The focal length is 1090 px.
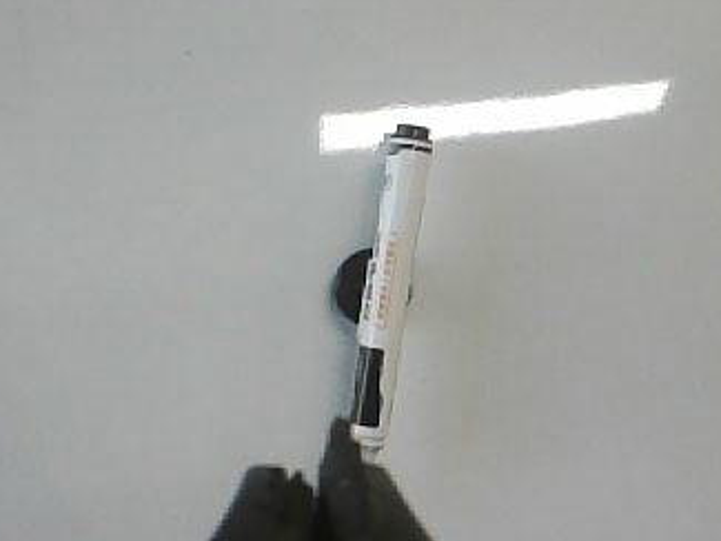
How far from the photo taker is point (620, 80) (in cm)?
41.7

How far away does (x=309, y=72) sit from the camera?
1.330ft

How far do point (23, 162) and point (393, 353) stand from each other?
0.15m

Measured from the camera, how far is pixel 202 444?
408mm

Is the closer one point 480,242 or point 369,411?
point 369,411

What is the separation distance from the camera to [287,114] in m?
0.41

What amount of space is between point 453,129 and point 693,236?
101 millimetres

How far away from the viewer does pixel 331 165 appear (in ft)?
1.34

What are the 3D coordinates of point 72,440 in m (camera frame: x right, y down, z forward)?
(-0.108, 0.064, 0.403)

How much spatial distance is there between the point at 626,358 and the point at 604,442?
0.03 metres

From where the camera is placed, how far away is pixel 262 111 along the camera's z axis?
0.41m

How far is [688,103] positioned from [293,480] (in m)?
0.34

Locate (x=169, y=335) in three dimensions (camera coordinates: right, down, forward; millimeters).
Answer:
(-72, 25, 405)

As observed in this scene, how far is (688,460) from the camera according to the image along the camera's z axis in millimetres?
426

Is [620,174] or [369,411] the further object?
[620,174]

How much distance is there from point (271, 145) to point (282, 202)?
0.02 metres

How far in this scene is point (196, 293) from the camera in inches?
15.95

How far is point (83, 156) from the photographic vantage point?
1.309 ft

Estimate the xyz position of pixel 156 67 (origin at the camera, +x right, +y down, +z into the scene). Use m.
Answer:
(-0.075, -0.075, 0.400)

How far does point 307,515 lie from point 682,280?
0.33 m
